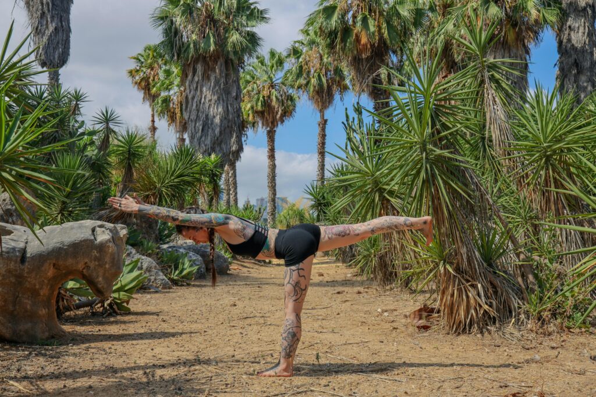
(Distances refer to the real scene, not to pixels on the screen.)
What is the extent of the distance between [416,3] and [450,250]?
1366 centimetres

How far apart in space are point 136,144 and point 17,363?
1054 centimetres

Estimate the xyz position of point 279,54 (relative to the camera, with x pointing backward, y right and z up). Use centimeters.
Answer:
(-2770, -101, 793)

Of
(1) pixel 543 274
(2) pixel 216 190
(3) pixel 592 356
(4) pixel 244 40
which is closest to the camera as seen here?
(3) pixel 592 356

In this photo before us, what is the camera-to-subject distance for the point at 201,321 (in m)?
7.01

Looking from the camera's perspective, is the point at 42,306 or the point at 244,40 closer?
the point at 42,306

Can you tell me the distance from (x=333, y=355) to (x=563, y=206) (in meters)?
3.44

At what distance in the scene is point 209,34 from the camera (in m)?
21.1

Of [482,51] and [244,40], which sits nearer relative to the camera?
[482,51]

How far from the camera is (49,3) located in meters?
16.0

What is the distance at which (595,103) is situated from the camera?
757 centimetres

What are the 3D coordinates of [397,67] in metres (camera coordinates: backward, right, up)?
(-17.42, 3.43, 4.52)

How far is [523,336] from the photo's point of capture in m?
5.46

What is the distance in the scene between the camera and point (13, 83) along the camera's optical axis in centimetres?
499

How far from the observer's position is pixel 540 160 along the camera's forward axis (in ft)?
18.7

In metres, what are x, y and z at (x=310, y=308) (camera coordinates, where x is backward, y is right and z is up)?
(-8.30, 0.21, -1.81)

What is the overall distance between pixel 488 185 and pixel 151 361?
465 centimetres

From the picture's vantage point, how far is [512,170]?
258 inches

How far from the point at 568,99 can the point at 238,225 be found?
4563 mm

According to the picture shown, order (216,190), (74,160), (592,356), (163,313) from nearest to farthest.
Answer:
(592,356), (163,313), (74,160), (216,190)

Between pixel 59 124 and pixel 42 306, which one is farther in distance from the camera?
pixel 59 124

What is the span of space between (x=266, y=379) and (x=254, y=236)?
116cm

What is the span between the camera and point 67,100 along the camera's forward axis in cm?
1321
